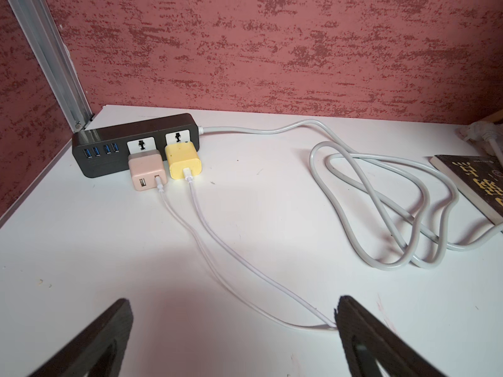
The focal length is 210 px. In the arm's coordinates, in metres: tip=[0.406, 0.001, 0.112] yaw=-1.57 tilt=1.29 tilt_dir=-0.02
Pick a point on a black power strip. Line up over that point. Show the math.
Black power strip: pixel (136, 143)
Going straight down, the gripper lands at: (225, 358)
Gap right in the picture ≈ -0.125 m
Gap up in the picture ≈ 0.209 m
Picture right, in the arm's axes = (cos(yaw), sin(yaw)) = (cos(-1.57), sin(-1.57)) = (0.001, -1.000)
Picture up, in the arm's axes = (-sin(yaw), cos(yaw)) = (1.000, 0.001)
Move = gap right × picture right + gap up × picture up = -0.125 × (0.001, -1.000) + 0.209 × (1.000, 0.001) = (0.209, 0.125) m
Target = tip + move = (0.406, 0.001) + (0.209, 0.125) = (0.615, 0.126) m
Distance to move = √(0.209² + 0.125²) = 0.244 m
Already lined up (within 0.02 m)? 0.244 ≥ 0.02, so no
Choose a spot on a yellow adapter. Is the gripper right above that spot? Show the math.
Yellow adapter: pixel (185, 161)
Going straight down, the gripper lands at: (225, 358)
Gap right in the picture ≈ -0.060 m
Gap up in the picture ≈ 0.194 m
Picture right, in the arm's axes = (cos(yaw), sin(yaw)) = (cos(-1.57), sin(-1.57)) = (0.001, -1.000)
Picture up, in the arm's axes = (-sin(yaw), cos(yaw)) = (1.000, 0.001)
Move = gap right × picture right + gap up × picture up = -0.060 × (0.001, -1.000) + 0.194 × (1.000, 0.001) = (0.194, 0.060) m
Target = tip + move = (0.406, 0.001) + (0.194, 0.060) = (0.600, 0.061) m
Distance to move = √(0.194² + 0.060²) = 0.203 m
Lined up (within 0.02 m)? 0.203 ≥ 0.02, so no
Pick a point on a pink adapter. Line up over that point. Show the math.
Pink adapter: pixel (146, 171)
Going straight down, the gripper lands at: (225, 358)
Gap right in the picture ≈ -0.105 m
Gap up in the picture ≈ 0.172 m
Picture right, in the arm's axes = (cos(yaw), sin(yaw)) = (cos(-1.57), sin(-1.57)) = (0.001, -1.000)
Picture up, in the arm's axes = (-sin(yaw), cos(yaw)) = (1.000, 0.001)
Move = gap right × picture right + gap up × picture up = -0.105 × (0.001, -1.000) + 0.172 × (1.000, 0.001) = (0.172, 0.105) m
Target = tip + move = (0.406, 0.001) + (0.172, 0.105) = (0.578, 0.106) m
Distance to move = √(0.172² + 0.105²) = 0.202 m
Already lined up (within 0.02 m)? 0.202 ≥ 0.02, so no
